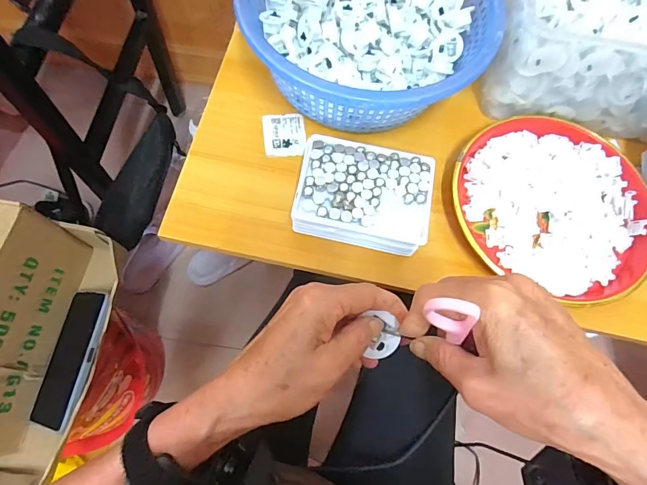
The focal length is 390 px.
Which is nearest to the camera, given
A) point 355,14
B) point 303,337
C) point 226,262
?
point 303,337

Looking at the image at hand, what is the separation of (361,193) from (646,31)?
30.8cm

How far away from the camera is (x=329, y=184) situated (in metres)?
0.38

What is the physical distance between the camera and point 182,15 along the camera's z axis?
913 millimetres

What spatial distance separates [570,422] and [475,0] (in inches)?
17.57

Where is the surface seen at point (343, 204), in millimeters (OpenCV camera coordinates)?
(19, -37, 380)

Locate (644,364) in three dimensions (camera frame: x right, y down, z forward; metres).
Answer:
(0.719, 0.274, 0.902)

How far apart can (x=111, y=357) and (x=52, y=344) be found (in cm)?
10.0

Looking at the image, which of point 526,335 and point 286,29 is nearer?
point 526,335

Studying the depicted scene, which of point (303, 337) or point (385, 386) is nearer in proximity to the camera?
point (303, 337)

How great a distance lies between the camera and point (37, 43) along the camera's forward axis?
48.6cm

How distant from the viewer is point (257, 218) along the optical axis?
0.44 metres

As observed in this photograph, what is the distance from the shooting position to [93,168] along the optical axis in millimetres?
664

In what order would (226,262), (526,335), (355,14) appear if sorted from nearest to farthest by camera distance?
(526,335)
(355,14)
(226,262)

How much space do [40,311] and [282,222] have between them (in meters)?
0.31

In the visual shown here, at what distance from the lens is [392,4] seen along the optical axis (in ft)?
1.49

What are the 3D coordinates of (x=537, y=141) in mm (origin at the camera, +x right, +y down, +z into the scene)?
(252, -120, 472)

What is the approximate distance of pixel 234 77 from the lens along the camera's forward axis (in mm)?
483

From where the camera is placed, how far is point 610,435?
0.17 metres

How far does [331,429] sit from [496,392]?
340 mm

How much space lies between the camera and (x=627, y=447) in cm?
16.6

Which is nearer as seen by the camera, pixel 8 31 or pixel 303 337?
pixel 303 337

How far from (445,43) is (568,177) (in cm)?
21.0
